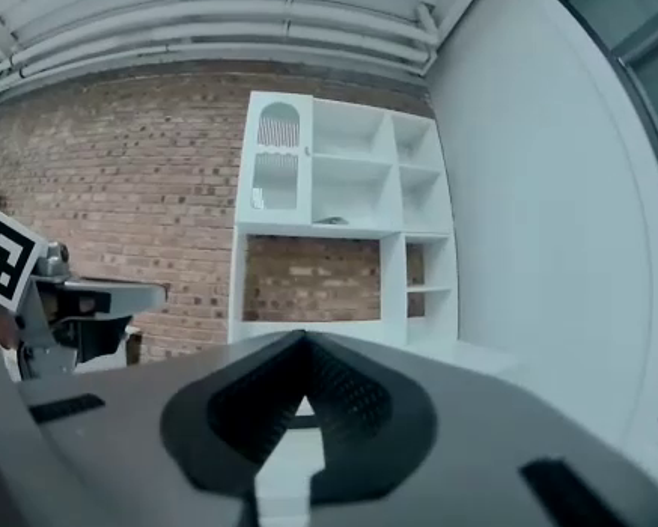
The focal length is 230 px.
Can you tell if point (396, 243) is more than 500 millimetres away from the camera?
yes
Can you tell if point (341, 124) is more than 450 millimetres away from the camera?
yes
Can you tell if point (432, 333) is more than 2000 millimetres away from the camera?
no
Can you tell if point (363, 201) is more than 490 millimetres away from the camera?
yes
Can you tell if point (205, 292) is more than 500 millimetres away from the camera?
yes
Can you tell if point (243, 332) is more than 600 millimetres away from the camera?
yes
